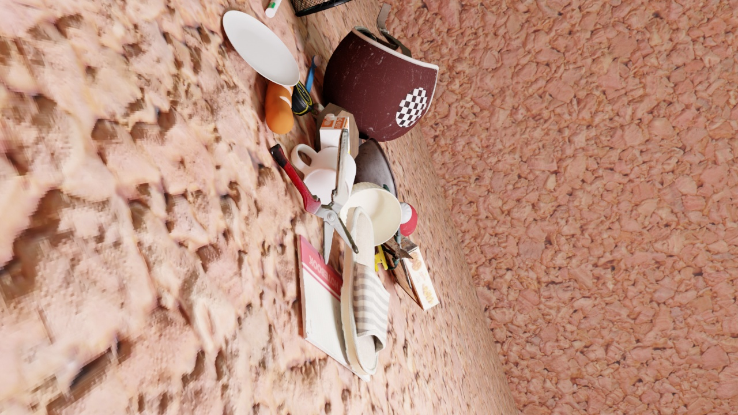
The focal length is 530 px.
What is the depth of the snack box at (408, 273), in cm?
111.3
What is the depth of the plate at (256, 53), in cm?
75.8
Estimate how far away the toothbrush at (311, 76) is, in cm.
105.9
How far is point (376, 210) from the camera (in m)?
0.901
